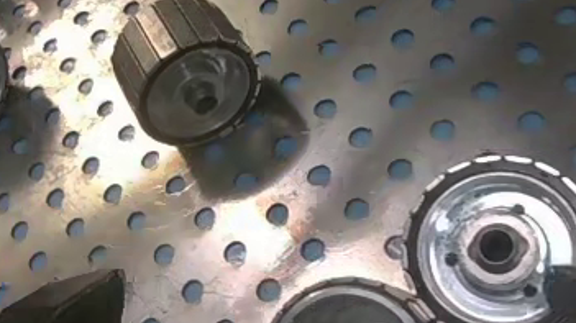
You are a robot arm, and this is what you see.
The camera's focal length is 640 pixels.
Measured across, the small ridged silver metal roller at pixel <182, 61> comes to thirty-two millimetres.
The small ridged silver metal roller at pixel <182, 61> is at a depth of one hundred fifty-nine millimetres.
